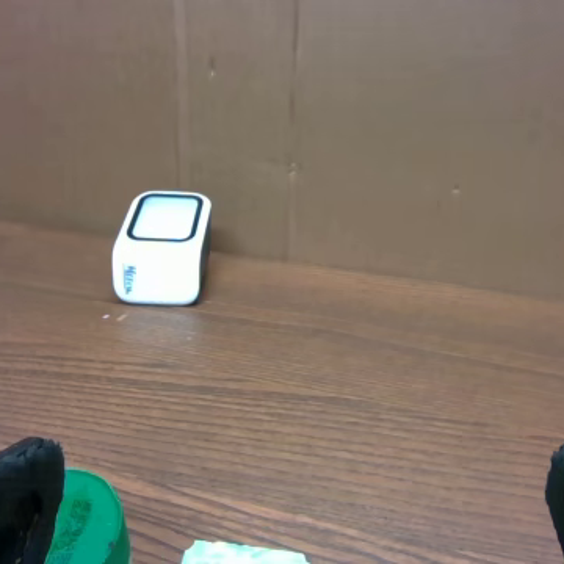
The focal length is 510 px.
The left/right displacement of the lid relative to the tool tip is 8.4cm to the left.
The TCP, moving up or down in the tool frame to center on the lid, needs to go 9.9cm down.
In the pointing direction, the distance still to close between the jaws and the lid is 6.5cm.
